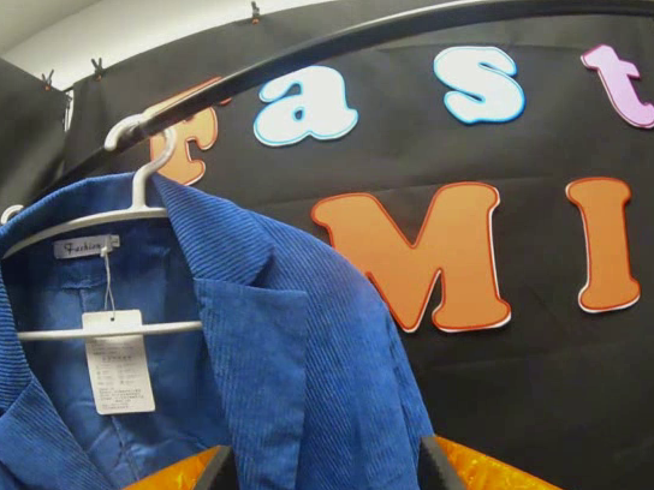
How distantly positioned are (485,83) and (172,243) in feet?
2.723

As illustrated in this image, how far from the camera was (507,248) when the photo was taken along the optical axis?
0.727 meters

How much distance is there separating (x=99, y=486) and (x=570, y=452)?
899 mm

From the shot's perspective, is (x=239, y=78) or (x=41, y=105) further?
(x=41, y=105)

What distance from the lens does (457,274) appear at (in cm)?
73.7

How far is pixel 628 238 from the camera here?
66.5 cm

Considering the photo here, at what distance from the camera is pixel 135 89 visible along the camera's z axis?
940 mm

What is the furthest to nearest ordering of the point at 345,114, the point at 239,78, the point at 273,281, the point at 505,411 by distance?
the point at 345,114 → the point at 505,411 → the point at 273,281 → the point at 239,78

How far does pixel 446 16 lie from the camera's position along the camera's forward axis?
0.184 meters

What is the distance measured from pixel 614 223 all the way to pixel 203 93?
84.0 centimetres

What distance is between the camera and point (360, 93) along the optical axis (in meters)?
0.846

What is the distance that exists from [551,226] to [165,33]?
129.9 centimetres

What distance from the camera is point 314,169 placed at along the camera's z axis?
2.720 feet

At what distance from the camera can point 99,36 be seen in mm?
1097

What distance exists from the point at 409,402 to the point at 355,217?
52.2cm

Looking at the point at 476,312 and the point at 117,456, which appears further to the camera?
the point at 476,312

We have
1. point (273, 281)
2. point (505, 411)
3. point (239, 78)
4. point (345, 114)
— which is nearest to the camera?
point (239, 78)

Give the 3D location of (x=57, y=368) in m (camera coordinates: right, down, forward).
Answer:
(-0.225, 0.110, 0.246)

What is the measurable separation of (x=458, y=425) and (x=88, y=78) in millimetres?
1516

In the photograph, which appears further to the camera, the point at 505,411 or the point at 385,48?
the point at 385,48

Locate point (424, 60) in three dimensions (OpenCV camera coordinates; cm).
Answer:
(24.1, -52.1, 82.8)

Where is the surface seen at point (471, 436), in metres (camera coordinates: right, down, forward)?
(0.316, 0.454, 0.683)

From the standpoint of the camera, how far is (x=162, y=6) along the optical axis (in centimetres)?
105.6
